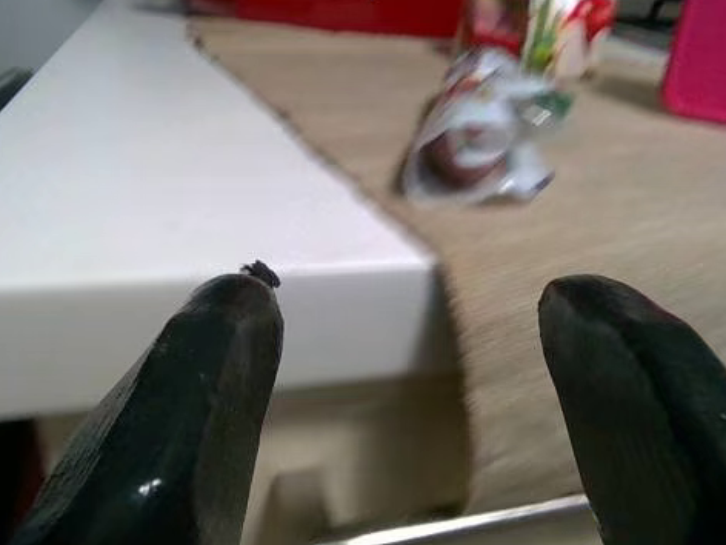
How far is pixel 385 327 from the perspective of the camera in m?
0.163

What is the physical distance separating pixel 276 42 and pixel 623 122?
216 mm

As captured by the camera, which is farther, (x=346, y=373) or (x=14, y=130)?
(x=14, y=130)

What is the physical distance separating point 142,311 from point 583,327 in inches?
4.08

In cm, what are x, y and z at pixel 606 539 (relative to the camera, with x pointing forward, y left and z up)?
(8.3, -3.2, -3.5)

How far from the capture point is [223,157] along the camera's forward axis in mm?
205

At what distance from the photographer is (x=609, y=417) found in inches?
3.14

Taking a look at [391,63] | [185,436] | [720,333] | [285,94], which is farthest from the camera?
[391,63]

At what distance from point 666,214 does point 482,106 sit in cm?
6.6

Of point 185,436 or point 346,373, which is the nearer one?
point 185,436

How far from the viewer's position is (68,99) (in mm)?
252

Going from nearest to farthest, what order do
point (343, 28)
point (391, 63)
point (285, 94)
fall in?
point (285, 94) → point (391, 63) → point (343, 28)

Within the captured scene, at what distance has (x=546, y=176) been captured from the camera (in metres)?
0.197

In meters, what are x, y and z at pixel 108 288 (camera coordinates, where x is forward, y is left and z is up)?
(0.144, 0.058, -0.004)

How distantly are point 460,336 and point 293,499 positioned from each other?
0.085m

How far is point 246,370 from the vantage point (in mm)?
82

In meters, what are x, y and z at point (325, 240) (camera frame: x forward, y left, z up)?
(0.160, 0.010, 0.008)

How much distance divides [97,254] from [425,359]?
0.283 feet

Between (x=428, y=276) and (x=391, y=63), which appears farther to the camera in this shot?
(x=391, y=63)

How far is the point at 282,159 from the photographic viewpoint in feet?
0.677

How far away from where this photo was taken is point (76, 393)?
15.7 centimetres

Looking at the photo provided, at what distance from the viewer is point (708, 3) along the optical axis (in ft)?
0.943

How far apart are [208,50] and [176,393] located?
32.4cm
